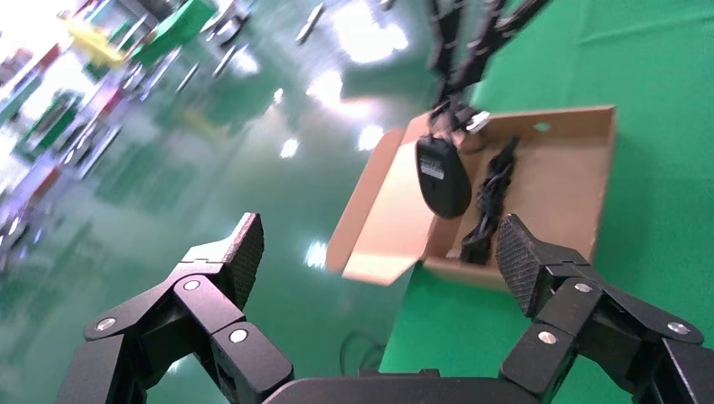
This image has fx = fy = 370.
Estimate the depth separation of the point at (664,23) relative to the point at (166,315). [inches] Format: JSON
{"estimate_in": 15.6}
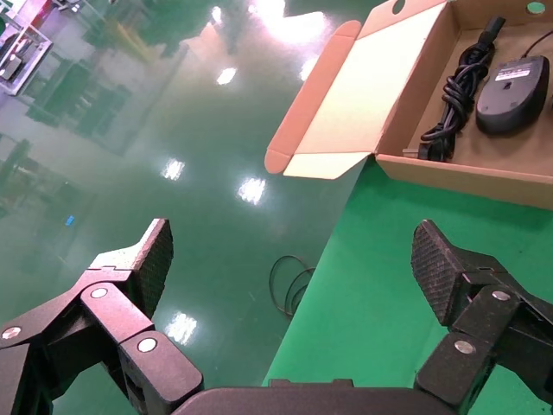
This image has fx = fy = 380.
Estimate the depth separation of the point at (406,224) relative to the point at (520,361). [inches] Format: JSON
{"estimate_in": 13.6}
